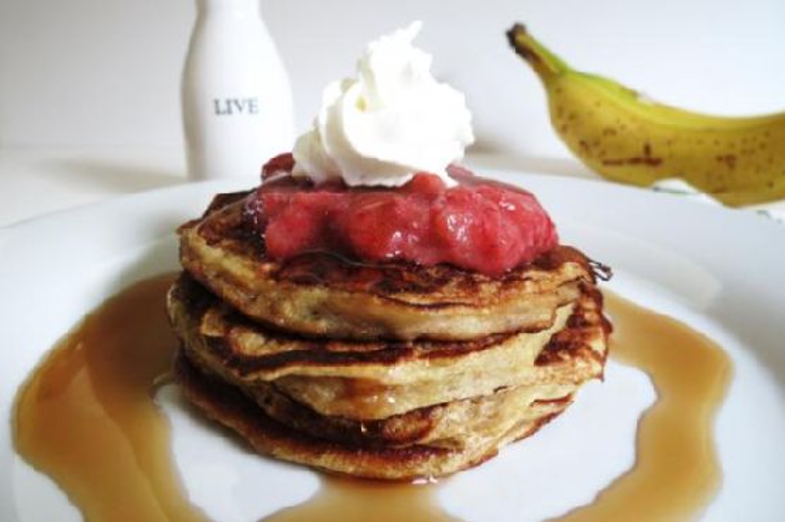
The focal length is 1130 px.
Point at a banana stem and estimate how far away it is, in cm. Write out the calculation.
Pixel: (535, 54)
Opposite edges: (510, 30), (558, 75)
Apparent size = sqrt((558 - 510)**2 + (75 - 30)**2) = 66 px
Real size ~ 2.7 cm
Distance = focal length * real size / apparent size = 1130 * 2.7 / 66 = 46.2 cm
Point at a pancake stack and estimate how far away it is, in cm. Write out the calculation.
Pixel: (376, 350)
Opposite edges: (177, 333), (600, 371)
Apparent size = sqrt((600 - 177)**2 + (371 - 333)**2) = 425 px
Real size ~ 9.9 cm
Distance = focal length * real size / apparent size = 1130 * 9.9 / 425 = 26.3 cm
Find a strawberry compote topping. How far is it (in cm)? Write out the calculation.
Pixel: (401, 222)
Opposite edges: (246, 210), (556, 236)
Apparent size = sqrt((556 - 246)**2 + (236 - 210)**2) = 311 px
Real size ~ 7.4 cm
Distance = focal length * real size / apparent size = 1130 * 7.4 / 311 = 26.9 cm
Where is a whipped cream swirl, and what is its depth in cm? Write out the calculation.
Pixel: (386, 120)
Opposite edges: (294, 174), (448, 85)
Apparent size = sqrt((448 - 294)**2 + (174 - 85)**2) = 178 px
Real size ~ 4.6 cm
Distance = focal length * real size / apparent size = 1130 * 4.6 / 178 = 29.2 cm
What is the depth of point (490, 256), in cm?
26.8
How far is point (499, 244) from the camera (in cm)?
26.8
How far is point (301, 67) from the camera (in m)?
0.525
